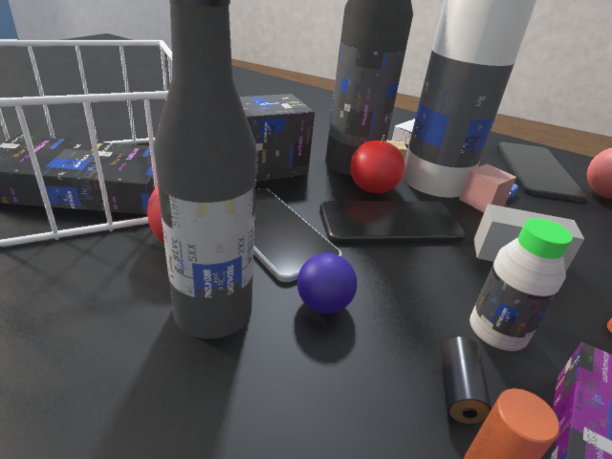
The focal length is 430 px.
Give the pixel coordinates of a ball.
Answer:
[327, 283]

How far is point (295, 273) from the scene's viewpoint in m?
0.365

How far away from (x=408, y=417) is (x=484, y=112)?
0.337 meters

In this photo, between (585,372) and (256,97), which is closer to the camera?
(585,372)

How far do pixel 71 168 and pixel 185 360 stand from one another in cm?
24.8

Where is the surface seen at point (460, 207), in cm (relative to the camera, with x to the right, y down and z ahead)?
(18.2, -2.7, 50.2)

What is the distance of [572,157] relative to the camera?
2.183ft

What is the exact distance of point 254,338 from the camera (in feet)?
1.024

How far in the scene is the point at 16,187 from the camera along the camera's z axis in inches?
16.24

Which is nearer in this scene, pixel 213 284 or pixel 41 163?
pixel 213 284

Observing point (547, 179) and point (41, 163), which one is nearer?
point (41, 163)

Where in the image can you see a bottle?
(521, 285)

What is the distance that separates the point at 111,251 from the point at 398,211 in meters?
0.289

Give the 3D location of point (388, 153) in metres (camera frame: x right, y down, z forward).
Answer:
(0.092, -0.085, 0.476)

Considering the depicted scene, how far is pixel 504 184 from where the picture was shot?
1.580 feet

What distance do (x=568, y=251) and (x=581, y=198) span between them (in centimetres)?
18.6

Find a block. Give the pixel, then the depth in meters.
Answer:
(487, 186), 0.484 meters

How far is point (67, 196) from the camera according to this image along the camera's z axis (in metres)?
0.418

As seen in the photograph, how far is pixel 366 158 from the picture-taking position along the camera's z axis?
18.76 inches

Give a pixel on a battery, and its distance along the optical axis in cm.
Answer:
(465,382), 26.7 cm

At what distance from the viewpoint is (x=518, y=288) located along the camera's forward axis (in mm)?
295
